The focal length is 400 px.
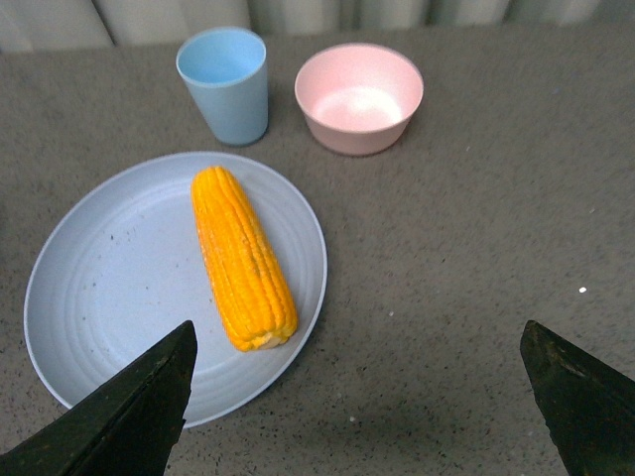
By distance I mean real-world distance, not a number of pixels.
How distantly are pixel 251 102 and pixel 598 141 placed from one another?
1.104 ft

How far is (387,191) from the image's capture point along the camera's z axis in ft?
1.182

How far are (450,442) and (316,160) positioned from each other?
0.261 meters

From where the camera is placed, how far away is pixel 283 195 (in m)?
0.331

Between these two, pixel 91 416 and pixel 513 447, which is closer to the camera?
pixel 91 416

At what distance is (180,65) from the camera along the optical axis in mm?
333

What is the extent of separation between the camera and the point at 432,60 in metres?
0.453

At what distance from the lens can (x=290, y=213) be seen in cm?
32.6

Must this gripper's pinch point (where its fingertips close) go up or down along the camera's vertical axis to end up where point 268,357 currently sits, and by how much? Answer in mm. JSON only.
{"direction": "down", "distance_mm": 59}

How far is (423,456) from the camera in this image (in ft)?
0.842

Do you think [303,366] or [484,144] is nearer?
[303,366]

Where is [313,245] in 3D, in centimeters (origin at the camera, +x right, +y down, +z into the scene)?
(-0.4, 0.2, 30.6)

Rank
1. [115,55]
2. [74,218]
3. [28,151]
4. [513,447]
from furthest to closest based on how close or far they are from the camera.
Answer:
1. [115,55]
2. [28,151]
3. [74,218]
4. [513,447]

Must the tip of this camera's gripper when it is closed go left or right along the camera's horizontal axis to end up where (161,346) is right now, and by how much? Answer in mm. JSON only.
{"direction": "left", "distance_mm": 43}

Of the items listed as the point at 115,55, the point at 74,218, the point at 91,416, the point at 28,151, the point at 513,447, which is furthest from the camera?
the point at 115,55

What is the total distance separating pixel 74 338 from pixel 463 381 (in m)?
0.287

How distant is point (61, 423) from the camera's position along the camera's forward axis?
0.215 feet

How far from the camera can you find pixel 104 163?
1.282 feet

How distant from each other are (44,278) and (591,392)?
346 mm

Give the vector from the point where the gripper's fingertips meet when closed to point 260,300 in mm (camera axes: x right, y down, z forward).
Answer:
(-46, 15, 158)

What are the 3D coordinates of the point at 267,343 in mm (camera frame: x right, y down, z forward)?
(-34, 67, 262)

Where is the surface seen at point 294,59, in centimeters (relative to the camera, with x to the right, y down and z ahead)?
(-2.8, -21.4, 45.9)

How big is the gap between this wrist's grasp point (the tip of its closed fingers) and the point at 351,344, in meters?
0.201

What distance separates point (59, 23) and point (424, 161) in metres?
0.448

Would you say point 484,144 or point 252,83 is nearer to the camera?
point 252,83

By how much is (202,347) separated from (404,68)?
31.1 cm

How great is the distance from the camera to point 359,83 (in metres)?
0.415
